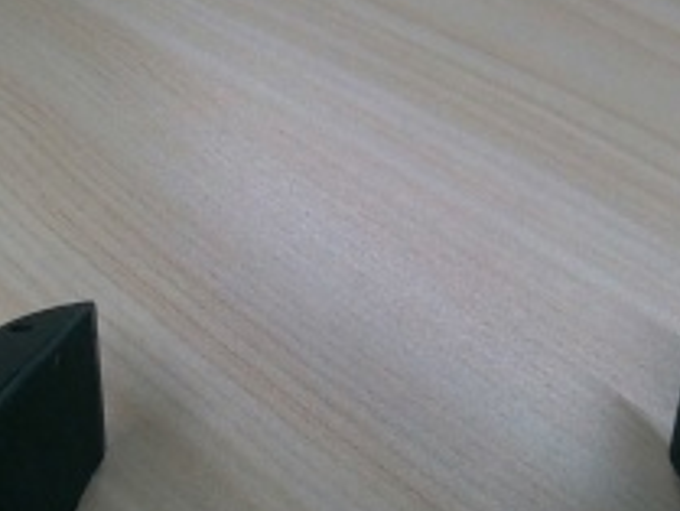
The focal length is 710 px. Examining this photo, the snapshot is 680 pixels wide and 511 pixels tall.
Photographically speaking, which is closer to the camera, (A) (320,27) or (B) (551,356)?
(B) (551,356)

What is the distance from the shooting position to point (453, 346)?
4.42 inches

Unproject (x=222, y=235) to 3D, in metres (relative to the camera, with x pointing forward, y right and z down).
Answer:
(0.122, -0.020, -0.003)

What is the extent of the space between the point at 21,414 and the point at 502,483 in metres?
0.07

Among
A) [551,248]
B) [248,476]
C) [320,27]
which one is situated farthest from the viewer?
[320,27]

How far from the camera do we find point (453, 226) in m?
0.12

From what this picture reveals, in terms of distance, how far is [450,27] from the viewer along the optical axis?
0.15m

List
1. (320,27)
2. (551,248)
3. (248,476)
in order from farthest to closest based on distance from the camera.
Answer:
1. (320,27)
2. (551,248)
3. (248,476)

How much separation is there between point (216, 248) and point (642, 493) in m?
0.08

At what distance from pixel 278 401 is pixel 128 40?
83 mm

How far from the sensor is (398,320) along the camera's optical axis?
0.11m

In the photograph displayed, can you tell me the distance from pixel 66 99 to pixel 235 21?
3.8 centimetres

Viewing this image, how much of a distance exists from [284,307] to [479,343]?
32 millimetres

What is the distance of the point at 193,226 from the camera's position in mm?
123

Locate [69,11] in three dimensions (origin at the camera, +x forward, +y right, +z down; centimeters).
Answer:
(14.9, -5.7, -5.1)

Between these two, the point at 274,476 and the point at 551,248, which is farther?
the point at 551,248

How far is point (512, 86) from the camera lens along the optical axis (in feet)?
0.46

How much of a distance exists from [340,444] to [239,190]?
4.9 cm

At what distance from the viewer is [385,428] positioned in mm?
105

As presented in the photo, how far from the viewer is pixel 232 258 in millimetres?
120

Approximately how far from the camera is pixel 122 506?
9.9 cm

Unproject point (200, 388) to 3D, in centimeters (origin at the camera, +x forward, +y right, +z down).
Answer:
(10.8, -2.2, 2.1)
